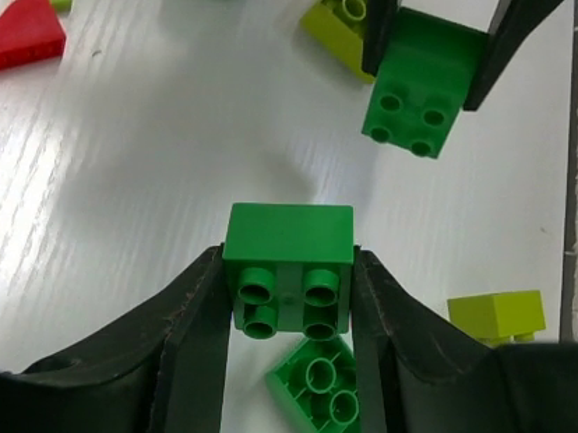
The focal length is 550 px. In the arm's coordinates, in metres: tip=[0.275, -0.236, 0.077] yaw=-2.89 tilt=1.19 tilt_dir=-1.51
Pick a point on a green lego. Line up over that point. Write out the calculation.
Green lego: pixel (288, 257)
Where the gripper would land: (291, 264)
Error right in the picture ~ -0.008 m
Error up in the picture ~ -0.002 m
Picture right, in the arm's axes = (cos(yaw), sin(yaw)) = (cos(-2.89), sin(-2.89)) = (-0.969, -0.249)
Picture up, in the arm's axes = (-sin(yaw), cos(yaw)) = (0.249, -0.969)
Move = error right * picture right + error up * picture up = -0.008 * (-0.969, -0.249) + (-0.002) * (0.249, -0.969) = (0.007, 0.004) m
Target = tip + move = (0.275, -0.236) + (0.007, 0.004) = (0.282, -0.232) m
Length of the move = sqrt(0.007**2 + 0.004**2) = 0.008 m
Lined up before the move (within 0.02 m)? 0.008 < 0.02, so yes
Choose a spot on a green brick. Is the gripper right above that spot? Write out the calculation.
Green brick: pixel (427, 69)
Where the gripper would land: (291, 264)
Error right in the picture ~ 0.048 m
Error up in the picture ~ 0.068 m
Picture right, in the arm's axes = (cos(yaw), sin(yaw)) = (cos(-2.89), sin(-2.89)) = (-0.969, -0.249)
Picture up, in the arm's axes = (-sin(yaw), cos(yaw)) = (0.249, -0.969)
Move = error right * picture right + error up * picture up = 0.048 * (-0.969, -0.249) + 0.068 * (0.249, -0.969) = (-0.030, -0.078) m
Target = tip + move = (0.275, -0.236) + (-0.030, -0.078) = (0.245, -0.314) m
Length of the move = sqrt((-0.030)**2 + (-0.078)**2) = 0.084 m
Lined up (within 0.02 m)? 0.084 >= 0.02, so no
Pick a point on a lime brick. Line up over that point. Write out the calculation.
Lime brick: pixel (334, 20)
Where the gripper would land: (291, 264)
Error right in the picture ~ 0.045 m
Error up in the picture ~ 0.124 m
Picture right, in the arm's axes = (cos(yaw), sin(yaw)) = (cos(-2.89), sin(-2.89)) = (-0.969, -0.249)
Picture up, in the arm's axes = (-sin(yaw), cos(yaw)) = (0.249, -0.969)
Move = error right * picture right + error up * picture up = 0.045 * (-0.969, -0.249) + 0.124 * (0.249, -0.969) = (-0.013, -0.131) m
Target = tip + move = (0.275, -0.236) + (-0.013, -0.131) = (0.262, -0.367) m
Length of the move = sqrt((-0.013)**2 + (-0.131)**2) = 0.132 m
Lined up before the move (within 0.02 m)? 0.132 >= 0.02, so no
